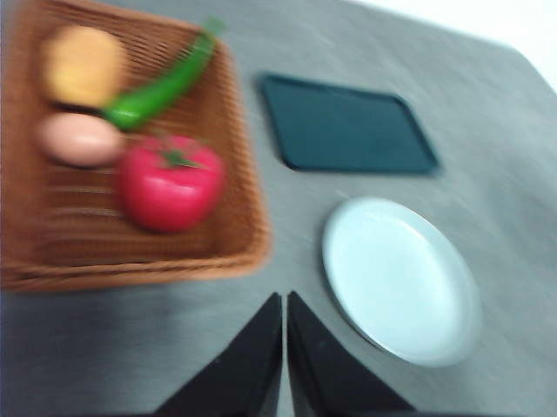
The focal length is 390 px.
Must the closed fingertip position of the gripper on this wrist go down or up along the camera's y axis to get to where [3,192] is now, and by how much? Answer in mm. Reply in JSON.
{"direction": "up", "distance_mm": 41}

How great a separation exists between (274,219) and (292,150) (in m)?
0.105

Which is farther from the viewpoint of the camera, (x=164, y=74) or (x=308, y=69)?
(x=308, y=69)

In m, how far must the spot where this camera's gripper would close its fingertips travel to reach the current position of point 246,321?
0.230

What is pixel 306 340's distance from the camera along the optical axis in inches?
3.58

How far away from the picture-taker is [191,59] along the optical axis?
0.414 meters

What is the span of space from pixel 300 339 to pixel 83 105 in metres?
0.333

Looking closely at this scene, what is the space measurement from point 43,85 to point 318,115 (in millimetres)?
323

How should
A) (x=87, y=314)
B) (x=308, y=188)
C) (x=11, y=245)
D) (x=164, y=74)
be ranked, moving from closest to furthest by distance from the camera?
(x=11, y=245)
(x=87, y=314)
(x=164, y=74)
(x=308, y=188)

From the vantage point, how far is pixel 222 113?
1.288ft

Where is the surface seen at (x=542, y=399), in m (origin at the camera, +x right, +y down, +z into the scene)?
(0.281, 0.208, 0.430)

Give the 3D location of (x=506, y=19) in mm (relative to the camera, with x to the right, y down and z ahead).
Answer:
(548, -469, 978)

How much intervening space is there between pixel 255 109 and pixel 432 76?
433mm

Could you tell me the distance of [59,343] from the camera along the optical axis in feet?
0.904

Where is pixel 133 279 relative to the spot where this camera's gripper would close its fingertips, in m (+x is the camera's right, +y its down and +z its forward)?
(-0.100, 0.017, 0.137)

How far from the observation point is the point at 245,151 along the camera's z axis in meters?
0.360

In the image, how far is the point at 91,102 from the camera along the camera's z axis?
1.131ft

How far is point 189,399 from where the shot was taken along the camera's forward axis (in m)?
0.071

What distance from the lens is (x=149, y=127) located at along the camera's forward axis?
396 millimetres

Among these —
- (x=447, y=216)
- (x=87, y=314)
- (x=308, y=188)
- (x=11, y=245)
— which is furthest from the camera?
(x=447, y=216)

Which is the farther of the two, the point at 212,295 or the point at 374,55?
the point at 374,55

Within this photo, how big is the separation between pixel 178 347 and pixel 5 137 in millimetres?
195

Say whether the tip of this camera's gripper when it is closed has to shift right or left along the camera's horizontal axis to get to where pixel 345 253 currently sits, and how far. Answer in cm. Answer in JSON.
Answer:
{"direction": "right", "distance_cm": 6.3}

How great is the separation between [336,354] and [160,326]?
0.840 feet

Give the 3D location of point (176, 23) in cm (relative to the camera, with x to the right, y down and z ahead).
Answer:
(-11.5, -19.7, 41.9)

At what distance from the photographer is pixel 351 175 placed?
50.4 cm

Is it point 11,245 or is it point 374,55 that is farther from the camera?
point 374,55
